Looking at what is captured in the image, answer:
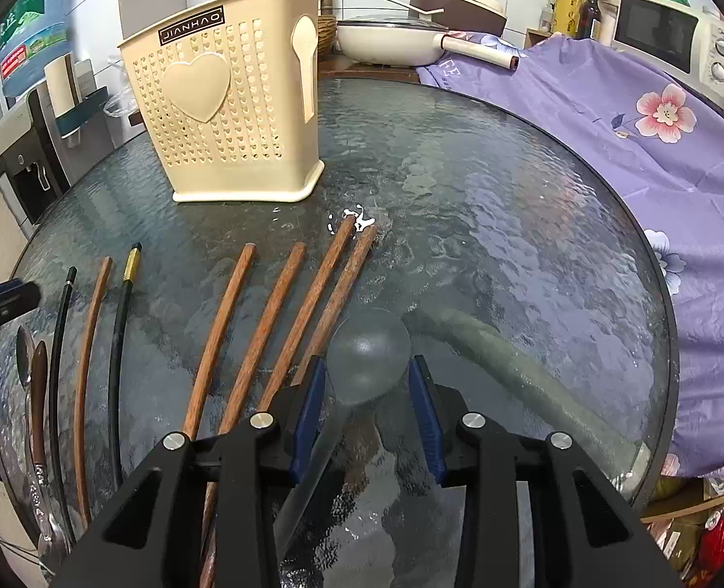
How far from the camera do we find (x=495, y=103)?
498 mm

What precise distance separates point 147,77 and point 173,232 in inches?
4.90

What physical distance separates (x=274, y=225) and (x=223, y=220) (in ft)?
0.145

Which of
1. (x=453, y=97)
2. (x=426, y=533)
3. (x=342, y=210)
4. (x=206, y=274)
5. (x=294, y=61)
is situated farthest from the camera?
(x=453, y=97)

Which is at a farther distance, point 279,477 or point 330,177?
point 330,177

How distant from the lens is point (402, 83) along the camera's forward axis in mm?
464

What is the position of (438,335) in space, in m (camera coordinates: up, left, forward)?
(-0.021, -0.038, 0.145)

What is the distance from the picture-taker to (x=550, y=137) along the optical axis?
1.077ft

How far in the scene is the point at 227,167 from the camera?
0.192 meters

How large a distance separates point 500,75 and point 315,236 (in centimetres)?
61.4

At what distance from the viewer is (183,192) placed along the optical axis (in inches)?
8.59

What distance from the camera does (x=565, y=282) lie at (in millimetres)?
167

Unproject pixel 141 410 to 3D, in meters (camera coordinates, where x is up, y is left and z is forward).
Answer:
(-0.060, 0.112, 0.115)

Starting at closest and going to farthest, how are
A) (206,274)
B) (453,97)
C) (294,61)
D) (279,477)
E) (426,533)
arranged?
1. (279,477)
2. (426,533)
3. (294,61)
4. (206,274)
5. (453,97)

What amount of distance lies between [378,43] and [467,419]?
28.86 inches

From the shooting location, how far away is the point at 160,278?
0.168 meters

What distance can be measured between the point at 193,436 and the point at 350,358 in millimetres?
81

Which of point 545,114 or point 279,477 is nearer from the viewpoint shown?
point 279,477

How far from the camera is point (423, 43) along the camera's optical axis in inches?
19.41

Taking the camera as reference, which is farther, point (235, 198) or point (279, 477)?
point (235, 198)

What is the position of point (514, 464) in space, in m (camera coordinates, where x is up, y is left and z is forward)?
(-0.041, -0.036, 0.057)

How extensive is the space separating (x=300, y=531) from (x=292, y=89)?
225 millimetres

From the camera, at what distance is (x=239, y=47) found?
117 mm
